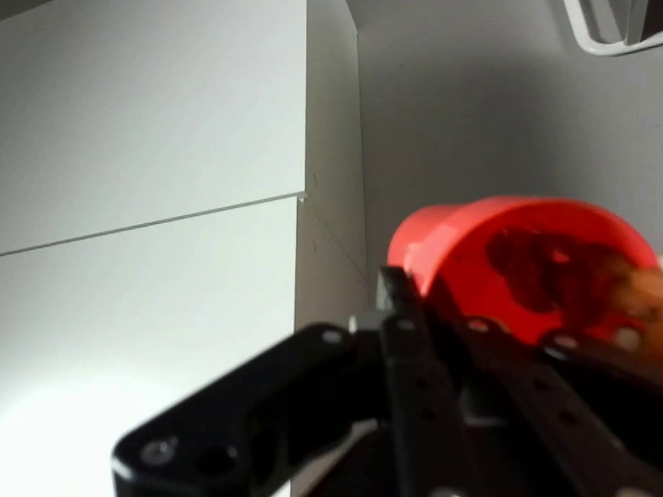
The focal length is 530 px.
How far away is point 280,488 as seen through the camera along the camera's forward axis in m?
0.107

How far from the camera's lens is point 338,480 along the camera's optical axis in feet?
0.276

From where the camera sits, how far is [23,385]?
0.667m

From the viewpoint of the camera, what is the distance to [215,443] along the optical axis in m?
0.087

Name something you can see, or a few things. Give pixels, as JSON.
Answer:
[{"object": "cup", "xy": [481, 273]}]

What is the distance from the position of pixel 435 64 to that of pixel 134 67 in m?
0.552

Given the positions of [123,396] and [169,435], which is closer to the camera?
[169,435]

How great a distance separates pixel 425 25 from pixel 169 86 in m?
0.533

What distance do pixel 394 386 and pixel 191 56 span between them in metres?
0.880

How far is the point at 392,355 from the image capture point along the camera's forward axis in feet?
0.362

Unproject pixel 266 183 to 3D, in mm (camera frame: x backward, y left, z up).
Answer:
(-701, 87, 86)

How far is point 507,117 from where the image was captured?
36.20 inches

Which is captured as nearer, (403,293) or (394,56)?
(403,293)

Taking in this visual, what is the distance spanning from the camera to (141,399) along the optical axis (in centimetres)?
60.0

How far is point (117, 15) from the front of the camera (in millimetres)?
989

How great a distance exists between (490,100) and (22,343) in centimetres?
83.6

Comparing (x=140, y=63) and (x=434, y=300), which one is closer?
(x=434, y=300)

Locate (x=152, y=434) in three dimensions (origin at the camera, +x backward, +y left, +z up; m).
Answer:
(-0.089, 0.031, -0.032)
